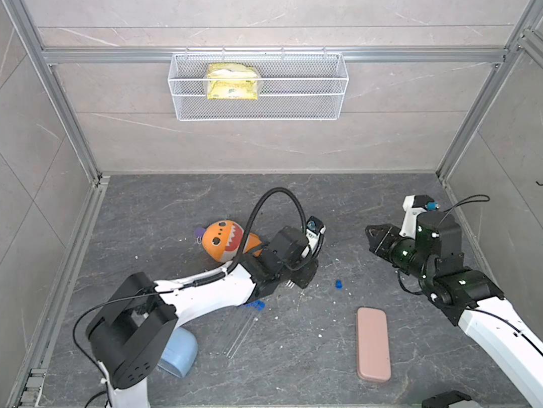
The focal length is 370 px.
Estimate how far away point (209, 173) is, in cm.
125.2
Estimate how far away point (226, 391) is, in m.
0.811
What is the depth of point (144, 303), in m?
0.519
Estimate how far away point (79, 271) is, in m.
1.011
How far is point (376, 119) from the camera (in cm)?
110.8
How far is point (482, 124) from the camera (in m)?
1.085
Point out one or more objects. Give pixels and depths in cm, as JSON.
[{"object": "white wire basket", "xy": [287, 92], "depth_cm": 95.8}, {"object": "pink rectangular case", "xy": [372, 365], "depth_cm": 82.1}, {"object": "yellow packet in basket", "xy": [239, 84], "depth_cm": 88.2}]
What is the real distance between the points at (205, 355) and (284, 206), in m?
0.503
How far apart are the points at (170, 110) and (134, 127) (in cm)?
23.7
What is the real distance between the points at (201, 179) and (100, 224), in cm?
34.7
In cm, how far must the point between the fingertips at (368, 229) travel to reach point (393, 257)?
12.1
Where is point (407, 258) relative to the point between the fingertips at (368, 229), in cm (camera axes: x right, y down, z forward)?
2.6, 4.1, -14.3
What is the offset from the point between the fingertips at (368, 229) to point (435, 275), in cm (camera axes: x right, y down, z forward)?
4.2, 6.0, -21.1
